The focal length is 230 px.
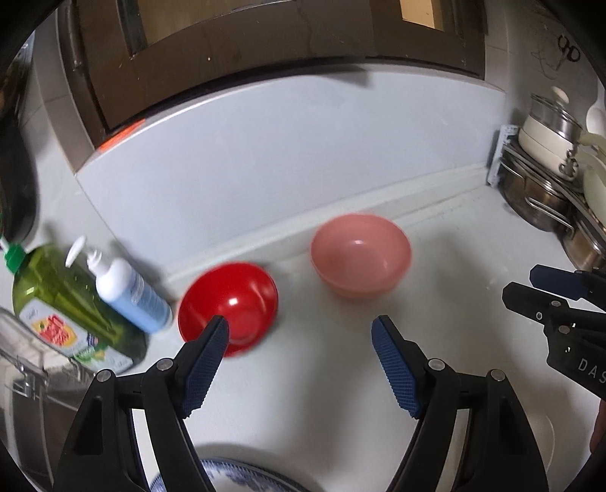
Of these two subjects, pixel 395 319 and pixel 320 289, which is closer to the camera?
pixel 395 319

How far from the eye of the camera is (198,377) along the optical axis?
72mm

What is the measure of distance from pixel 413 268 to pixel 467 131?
28.1cm

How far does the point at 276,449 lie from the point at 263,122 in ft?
1.095

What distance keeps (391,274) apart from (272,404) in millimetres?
205

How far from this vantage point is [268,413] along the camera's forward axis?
201 millimetres

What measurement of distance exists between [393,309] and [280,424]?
0.606 ft

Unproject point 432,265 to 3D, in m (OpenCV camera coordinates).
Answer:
(0.186, 0.013, 0.290)

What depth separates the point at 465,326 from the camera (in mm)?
223

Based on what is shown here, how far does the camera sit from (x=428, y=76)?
0.208 meters

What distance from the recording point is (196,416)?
0.202 meters

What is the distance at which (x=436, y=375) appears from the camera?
0.063m

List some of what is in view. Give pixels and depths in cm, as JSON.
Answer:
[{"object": "counter", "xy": [325, 378], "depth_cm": 22.0}, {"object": "red bowl", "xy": [229, 307], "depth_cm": 27.4}]

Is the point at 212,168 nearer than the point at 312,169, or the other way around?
the point at 212,168

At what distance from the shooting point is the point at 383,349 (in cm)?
9.3

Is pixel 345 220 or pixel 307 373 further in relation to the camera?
pixel 345 220

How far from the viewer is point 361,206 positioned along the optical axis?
0.326 meters

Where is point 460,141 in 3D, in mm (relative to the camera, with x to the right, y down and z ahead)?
(287, -206, 306)
